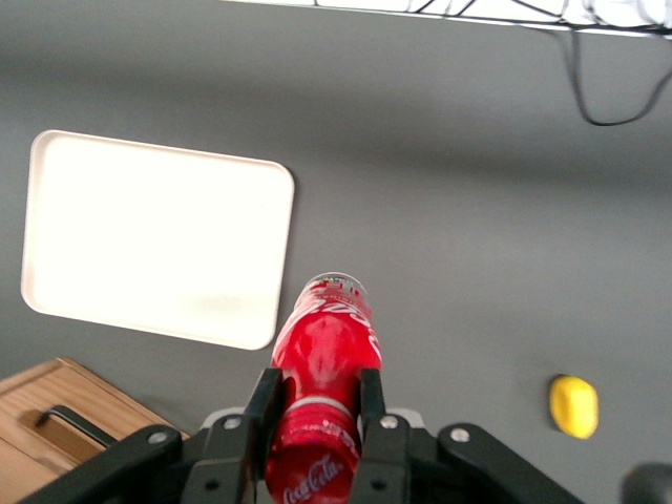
Input: Tell me how far into the scene the spot at (175, 223) sits, measured from the camera. [meters] Reply in plain English.
Output: In this image, the depth of the spot at (175, 223) is roughly 0.567 m.
Input: The spot at (365, 423) is it farther from camera than the spot at (258, 198)? Return a boolean.
Output: False
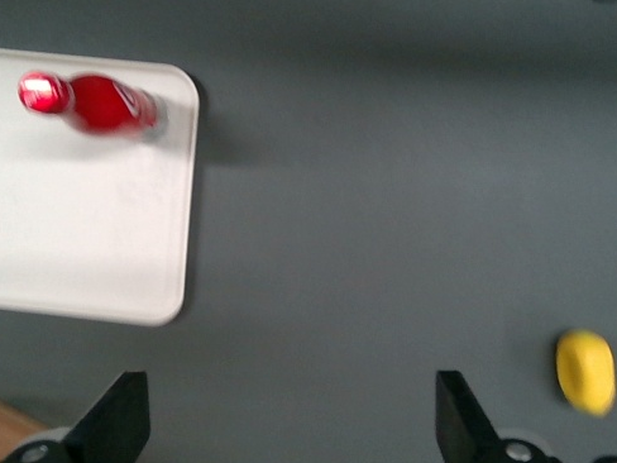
Input: Tell me how far into the scene the spot at (601, 314) sits, measured from the camera. [meters] Reply in plain English.
Output: In this image, the depth of the spot at (601, 314) is roughly 0.520 m.
